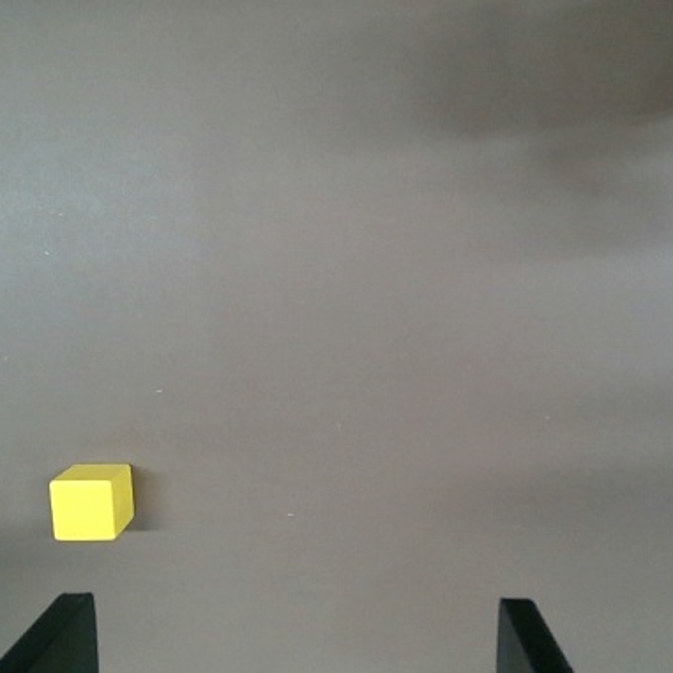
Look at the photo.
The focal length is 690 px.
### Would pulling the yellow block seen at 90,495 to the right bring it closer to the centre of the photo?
Yes.

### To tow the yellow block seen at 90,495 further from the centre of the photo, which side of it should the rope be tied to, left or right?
Left.

